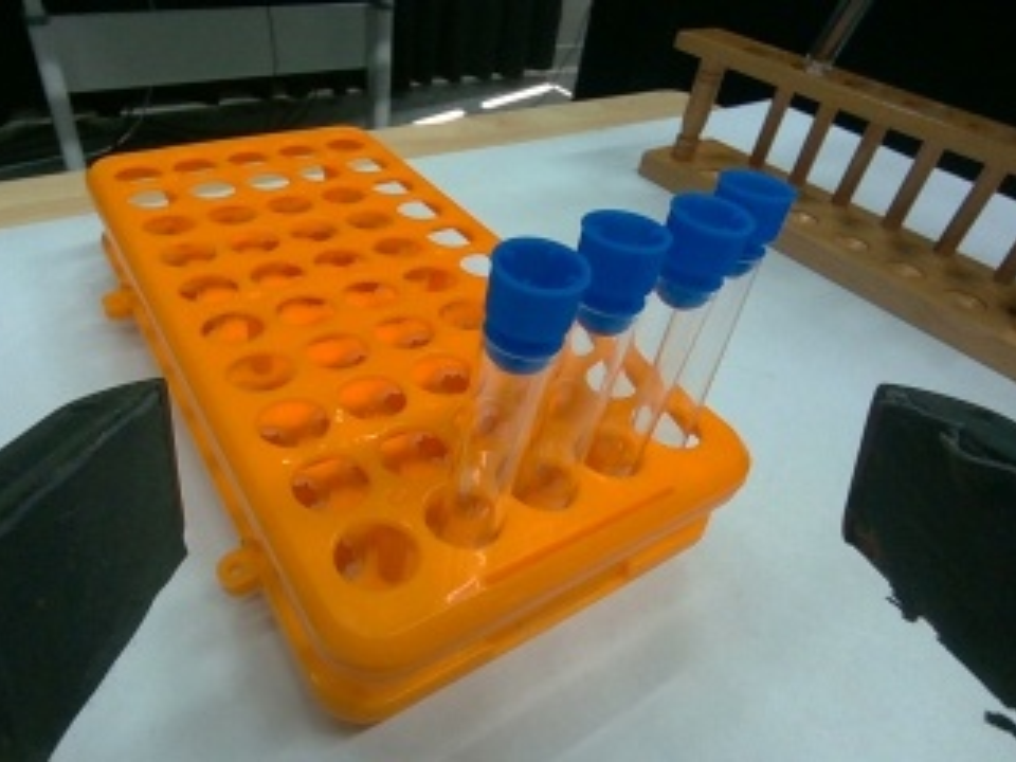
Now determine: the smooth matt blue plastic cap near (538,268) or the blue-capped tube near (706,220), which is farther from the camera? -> the blue-capped tube
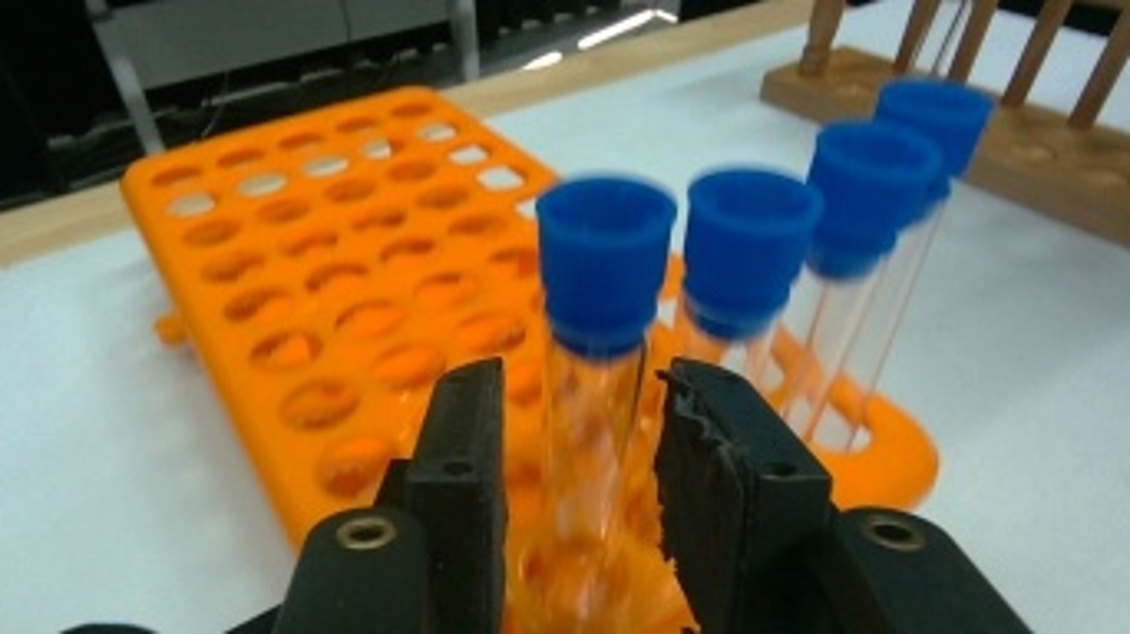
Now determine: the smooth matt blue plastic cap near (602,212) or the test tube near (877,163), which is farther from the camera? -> the test tube
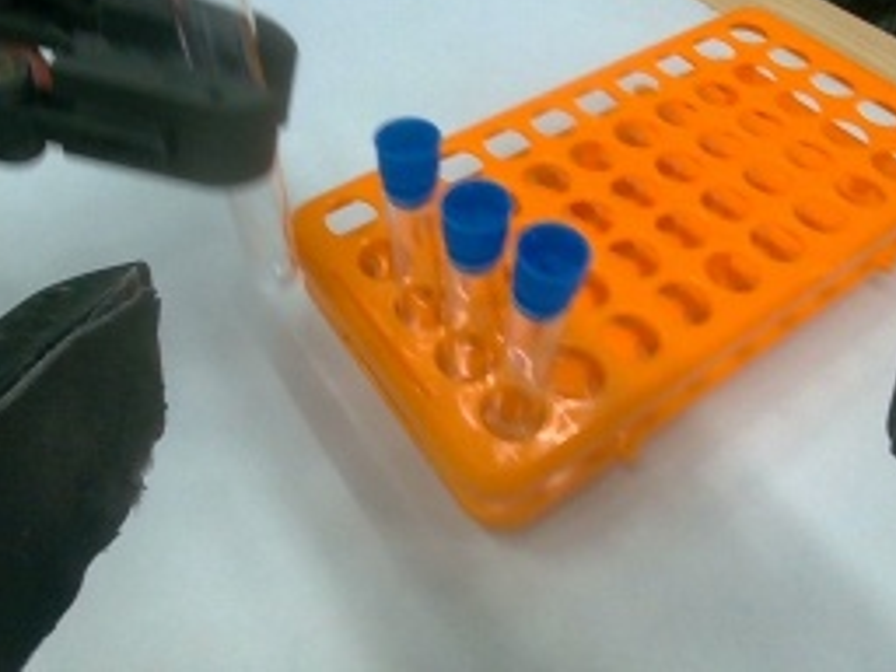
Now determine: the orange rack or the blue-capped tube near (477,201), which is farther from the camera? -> the orange rack
